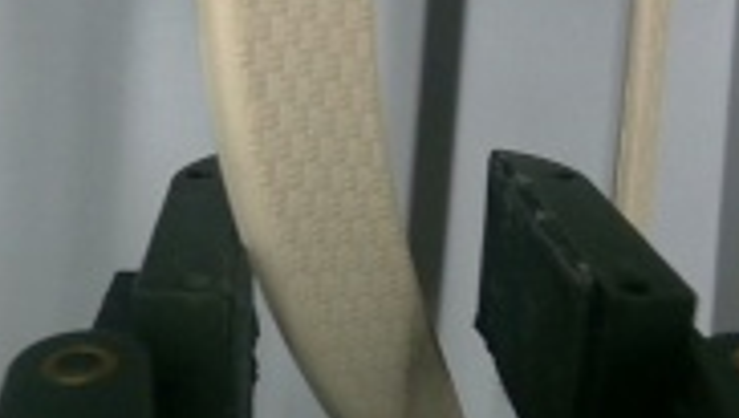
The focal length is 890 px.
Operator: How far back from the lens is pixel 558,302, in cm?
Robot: 8.2 cm
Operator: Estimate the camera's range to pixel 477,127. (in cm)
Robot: 15.5 cm
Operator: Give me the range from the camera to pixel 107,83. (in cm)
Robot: 14.9 cm
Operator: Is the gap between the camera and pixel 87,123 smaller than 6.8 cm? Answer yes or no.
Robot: no
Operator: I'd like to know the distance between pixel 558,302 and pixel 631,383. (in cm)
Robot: 1.0 cm
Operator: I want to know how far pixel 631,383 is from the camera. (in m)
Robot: 0.077 m
